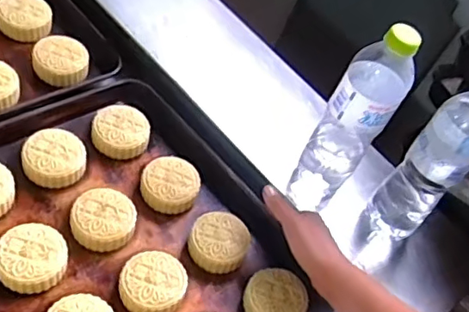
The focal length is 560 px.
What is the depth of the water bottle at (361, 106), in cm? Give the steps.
Opposite edges: (414, 27), (295, 206)
Physical size ≈ 23.7 cm
Apparent size = √((414 - 295)² + (206 - 27)²) = 215 px
Depth = focal length · physical size / apparent size = 560 · 23.7 / 215 = 61.7 cm
